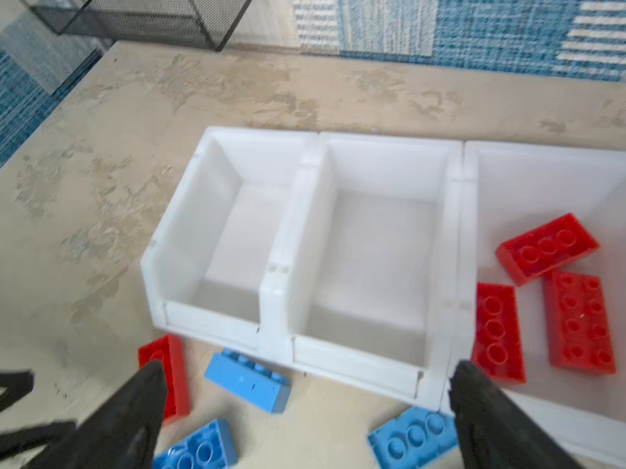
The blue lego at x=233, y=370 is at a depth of 10.1 in.
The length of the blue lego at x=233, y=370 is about 2.7 in.
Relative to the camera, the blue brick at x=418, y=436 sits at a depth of 9.0 in.
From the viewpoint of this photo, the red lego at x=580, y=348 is 8.6 in away.
